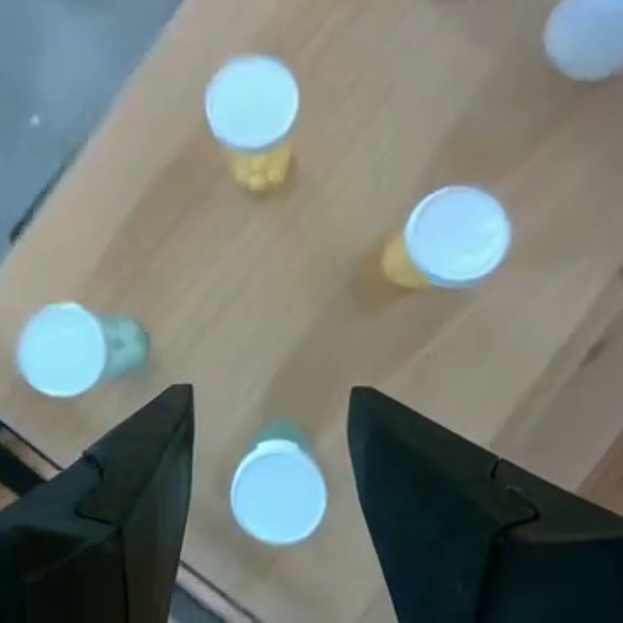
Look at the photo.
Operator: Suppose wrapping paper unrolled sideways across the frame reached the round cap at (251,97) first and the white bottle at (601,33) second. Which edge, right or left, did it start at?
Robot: left
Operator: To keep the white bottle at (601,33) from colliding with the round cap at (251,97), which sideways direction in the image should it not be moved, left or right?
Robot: left
